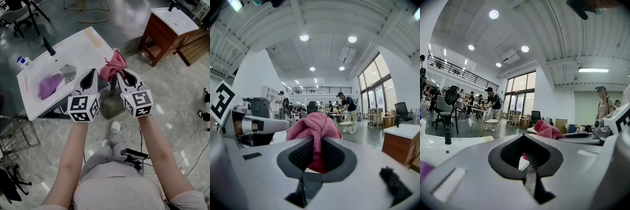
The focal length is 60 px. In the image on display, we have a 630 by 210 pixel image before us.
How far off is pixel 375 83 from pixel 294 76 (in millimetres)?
7723

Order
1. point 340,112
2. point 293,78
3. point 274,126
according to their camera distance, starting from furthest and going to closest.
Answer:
1. point 293,78
2. point 340,112
3. point 274,126

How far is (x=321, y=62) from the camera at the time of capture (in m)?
5.481

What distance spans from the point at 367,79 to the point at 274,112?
6.684 m

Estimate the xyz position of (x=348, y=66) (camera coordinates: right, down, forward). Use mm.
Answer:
(3265, -3906, 5161)

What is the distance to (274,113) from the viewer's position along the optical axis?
2.549m

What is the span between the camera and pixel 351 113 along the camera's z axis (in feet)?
6.019

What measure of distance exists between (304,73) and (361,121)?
7.288 m

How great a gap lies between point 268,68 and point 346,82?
7216mm

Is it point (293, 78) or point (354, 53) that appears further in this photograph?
point (293, 78)

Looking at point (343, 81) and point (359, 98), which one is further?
point (343, 81)

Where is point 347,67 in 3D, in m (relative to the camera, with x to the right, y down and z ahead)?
(3.465, -4.059, 5.594)

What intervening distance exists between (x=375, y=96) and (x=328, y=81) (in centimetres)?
498.5

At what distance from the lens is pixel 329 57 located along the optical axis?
15.716 ft

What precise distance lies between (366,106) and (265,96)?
6.664 m

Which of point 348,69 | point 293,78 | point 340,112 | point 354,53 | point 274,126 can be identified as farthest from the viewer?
point 293,78

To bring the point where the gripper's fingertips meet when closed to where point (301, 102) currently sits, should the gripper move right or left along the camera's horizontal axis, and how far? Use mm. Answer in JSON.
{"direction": "left", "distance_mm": 1432}

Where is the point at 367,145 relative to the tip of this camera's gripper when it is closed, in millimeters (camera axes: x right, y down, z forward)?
(1078, 795, 784)

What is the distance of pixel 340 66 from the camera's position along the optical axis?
556.7cm

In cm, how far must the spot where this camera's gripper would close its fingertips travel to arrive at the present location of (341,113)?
186.2

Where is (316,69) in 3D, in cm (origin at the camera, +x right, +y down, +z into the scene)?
(11.8, -397.9, 639.2)

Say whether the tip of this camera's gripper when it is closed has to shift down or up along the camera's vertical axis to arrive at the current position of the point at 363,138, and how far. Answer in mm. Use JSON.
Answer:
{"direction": "down", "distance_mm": 845}

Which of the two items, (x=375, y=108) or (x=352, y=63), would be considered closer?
(x=375, y=108)

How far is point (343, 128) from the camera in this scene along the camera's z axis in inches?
81.99

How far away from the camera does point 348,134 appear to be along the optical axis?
1718mm

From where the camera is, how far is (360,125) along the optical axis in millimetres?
2662

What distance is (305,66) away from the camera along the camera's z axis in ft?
20.253
